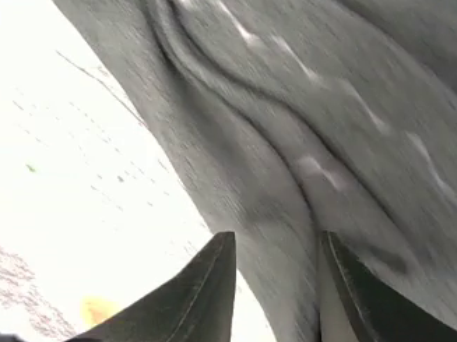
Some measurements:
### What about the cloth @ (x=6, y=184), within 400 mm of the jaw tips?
yes

